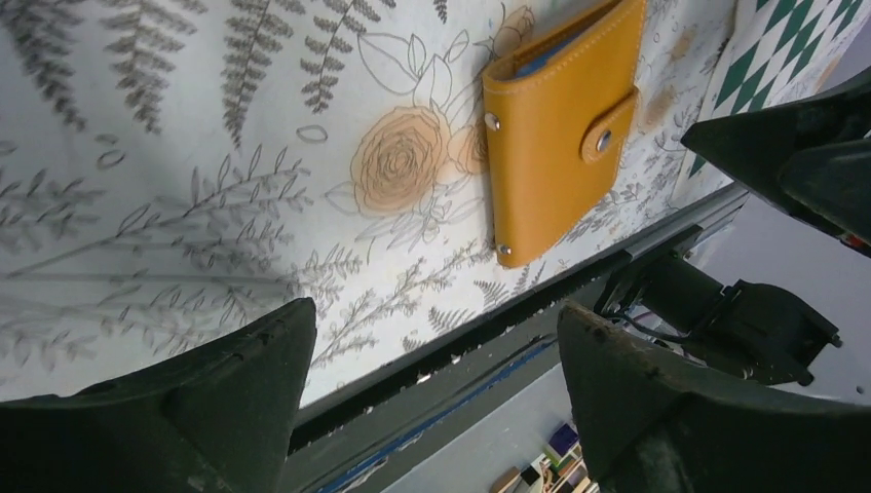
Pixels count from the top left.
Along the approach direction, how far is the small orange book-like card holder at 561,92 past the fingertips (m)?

About 0.058 meters.

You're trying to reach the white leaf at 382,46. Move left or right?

Left, no doubt.

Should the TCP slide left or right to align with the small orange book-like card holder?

Hmm, right.

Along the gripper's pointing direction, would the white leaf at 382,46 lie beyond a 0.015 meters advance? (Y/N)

Y.

